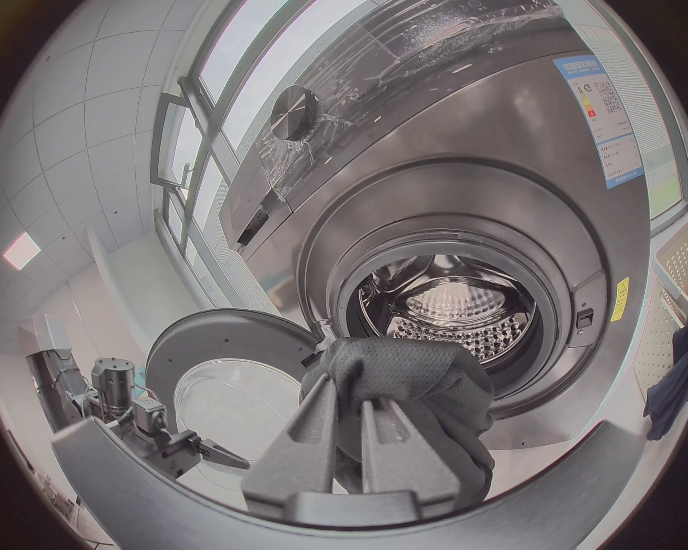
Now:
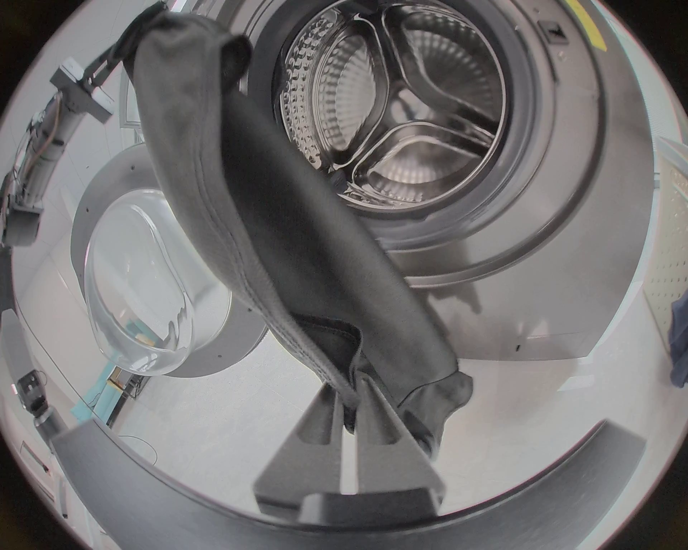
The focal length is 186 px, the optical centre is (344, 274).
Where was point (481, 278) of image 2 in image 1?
[496, 419]
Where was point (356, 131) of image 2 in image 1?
[401, 270]
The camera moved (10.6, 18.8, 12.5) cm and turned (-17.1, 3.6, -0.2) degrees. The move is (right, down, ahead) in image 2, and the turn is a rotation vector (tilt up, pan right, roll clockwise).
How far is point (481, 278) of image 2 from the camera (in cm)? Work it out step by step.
Same point in image 1: (496, 419)
Lens distortion: too large to triangulate
Depth ≈ 19.3 cm
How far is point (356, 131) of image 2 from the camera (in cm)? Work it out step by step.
Same point in image 1: (401, 270)
Lens distortion: too large to triangulate
Depth ≈ 39.7 cm
